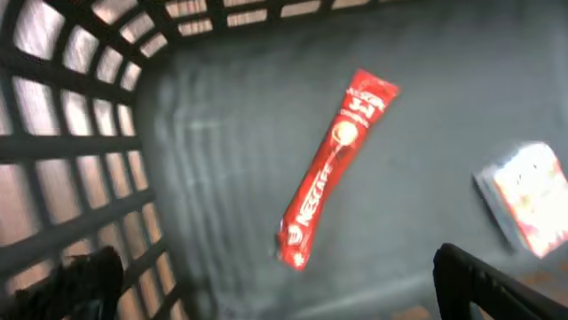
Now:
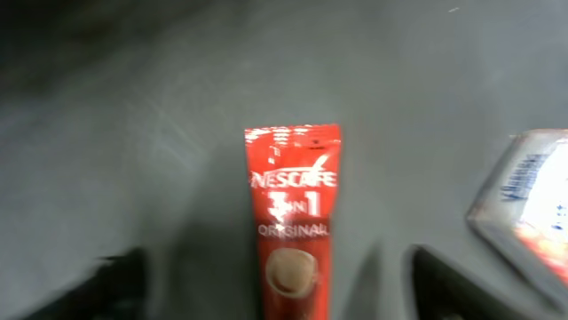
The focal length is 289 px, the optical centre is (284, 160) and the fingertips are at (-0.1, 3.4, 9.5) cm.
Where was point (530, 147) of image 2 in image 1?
[519, 149]
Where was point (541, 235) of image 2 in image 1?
[507, 184]
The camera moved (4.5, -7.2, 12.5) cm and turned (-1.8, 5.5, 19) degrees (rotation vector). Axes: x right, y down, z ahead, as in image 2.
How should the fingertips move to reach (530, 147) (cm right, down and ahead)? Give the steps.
Same point in image 1: (519, 149)
Lens distortion: small
Corrected for the turn = (519, 149) rotated by (1.8, -5.5, -19) degrees = (461, 74)
Disparity in y = 74 − 147 = -73 px
Pixels from centre = 74 − 160 = -86 px
Depth = (focal length × move down − pixels from centre × move ahead) ÷ disparity = (289 × (-7.2) − (-86) × 12.5) ÷ (-73) = (-2080.8 − (-1075)) ÷ (-73) = -1005.8 ÷ (-73) = 13.8 cm
Right of the camera = (x − centre x) × depth ÷ focal length = (530 − 284) × 13.8 ÷ 289 = 11.7 cm
Down from the camera = (y − centre y) × depth ÷ focal length = (147 − 160) × 13.8 ÷ 289 = -0.6 cm
Offset = (right, down, depth) − fingertips = (11.7, -0.6, 13.8) − (-0.1, 3.4, 9.5) = (11.8, -4.0, 4.3) cm
Between the fingers? no
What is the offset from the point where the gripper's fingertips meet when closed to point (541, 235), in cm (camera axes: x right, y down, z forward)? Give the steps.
Same point in image 1: (507, 184)
Lens distortion: small
Corrected for the turn = (507, 184) rotated by (1.8, -5.5, -19) degrees = (461, 109)
Disparity in y = 109 − 235 = -126 px
Pixels from centre = 109 − 160 = -51 px
Depth = (focal length × move down − pixels from centre × move ahead) ÷ disparity = (289 × (-7.2) − (-51) × 12.5) ÷ (-126) = (-2080.8 − (-637.5)) ÷ (-126) = -1443.3 ÷ (-126) = 11.5 cm
Right of the camera ≈ 10.4 cm
Down from the camera ≈ 3.0 cm
Offset = (right, down, depth) − fingertips = (10.4, 3.0, 11.5) − (-0.1, 3.4, 9.5) = (10.5, -0.4, 2.0) cm
Between the fingers? no
